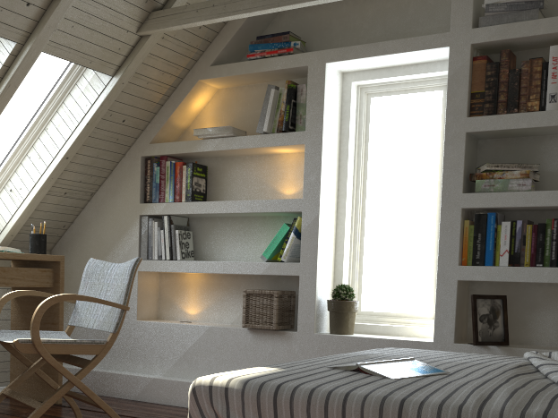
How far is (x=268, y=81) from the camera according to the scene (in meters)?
4.40

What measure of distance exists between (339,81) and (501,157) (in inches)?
35.6

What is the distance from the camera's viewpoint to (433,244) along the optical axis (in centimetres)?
406

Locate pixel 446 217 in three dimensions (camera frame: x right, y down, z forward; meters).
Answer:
(0.75, 0.05, 3.67)

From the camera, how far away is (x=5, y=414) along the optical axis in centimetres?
370

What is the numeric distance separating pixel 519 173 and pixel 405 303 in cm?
91

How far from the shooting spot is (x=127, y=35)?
12.8 ft

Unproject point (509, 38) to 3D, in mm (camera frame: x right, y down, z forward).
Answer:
(974, -709, 3638)

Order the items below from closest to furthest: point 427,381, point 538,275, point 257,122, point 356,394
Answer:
1. point 356,394
2. point 427,381
3. point 538,275
4. point 257,122

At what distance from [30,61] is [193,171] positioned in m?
1.15

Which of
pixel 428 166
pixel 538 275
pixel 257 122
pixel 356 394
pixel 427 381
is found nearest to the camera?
pixel 356 394

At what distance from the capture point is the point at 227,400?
196 centimetres

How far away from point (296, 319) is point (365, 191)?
29.7 inches

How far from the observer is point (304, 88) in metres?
4.11

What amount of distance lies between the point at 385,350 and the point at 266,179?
5.17 feet

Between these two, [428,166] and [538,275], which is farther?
[428,166]

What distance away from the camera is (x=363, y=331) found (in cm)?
402

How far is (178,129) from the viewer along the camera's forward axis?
4.61 meters

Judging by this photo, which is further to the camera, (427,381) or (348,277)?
(348,277)

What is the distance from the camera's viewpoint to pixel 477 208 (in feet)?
11.9

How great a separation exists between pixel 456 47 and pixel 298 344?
155cm

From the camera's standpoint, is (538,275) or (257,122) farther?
(257,122)

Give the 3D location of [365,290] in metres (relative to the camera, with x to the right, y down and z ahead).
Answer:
(0.46, 0.43, 4.21)
